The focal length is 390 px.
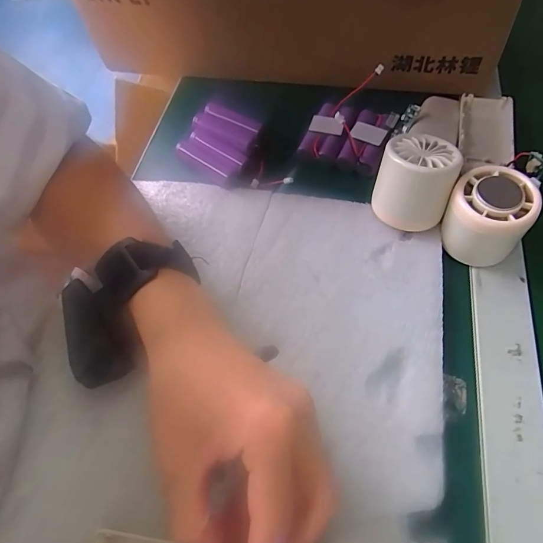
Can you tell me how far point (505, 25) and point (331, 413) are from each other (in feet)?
1.020

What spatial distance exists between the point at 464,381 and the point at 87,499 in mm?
242

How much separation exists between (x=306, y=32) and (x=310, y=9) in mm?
32

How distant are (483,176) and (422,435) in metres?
0.180

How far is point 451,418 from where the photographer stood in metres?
0.243

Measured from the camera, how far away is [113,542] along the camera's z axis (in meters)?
0.220

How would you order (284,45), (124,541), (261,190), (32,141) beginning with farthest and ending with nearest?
(284,45) > (261,190) > (32,141) > (124,541)

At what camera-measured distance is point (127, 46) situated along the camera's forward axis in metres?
0.415

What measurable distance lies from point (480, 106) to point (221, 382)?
1.084ft

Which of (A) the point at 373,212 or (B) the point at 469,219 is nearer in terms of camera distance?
(B) the point at 469,219

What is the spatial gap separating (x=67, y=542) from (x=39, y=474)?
1.59 inches

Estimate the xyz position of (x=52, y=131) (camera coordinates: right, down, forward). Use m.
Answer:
(-0.153, -0.098, 0.279)

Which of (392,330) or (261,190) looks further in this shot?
(261,190)

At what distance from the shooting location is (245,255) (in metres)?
0.301

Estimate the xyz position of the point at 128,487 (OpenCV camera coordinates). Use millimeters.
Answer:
(-83, 125, 233)

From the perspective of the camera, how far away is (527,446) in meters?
0.229

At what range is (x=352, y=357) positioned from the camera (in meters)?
0.257

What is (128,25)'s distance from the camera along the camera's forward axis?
39.1 centimetres

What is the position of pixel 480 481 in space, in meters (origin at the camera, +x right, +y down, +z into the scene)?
(0.125, 0.125, 0.226)

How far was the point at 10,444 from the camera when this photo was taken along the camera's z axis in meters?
0.238

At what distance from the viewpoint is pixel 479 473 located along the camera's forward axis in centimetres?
22.8

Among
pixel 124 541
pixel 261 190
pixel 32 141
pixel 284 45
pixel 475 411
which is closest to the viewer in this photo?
pixel 124 541

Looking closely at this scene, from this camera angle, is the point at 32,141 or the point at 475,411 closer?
the point at 475,411
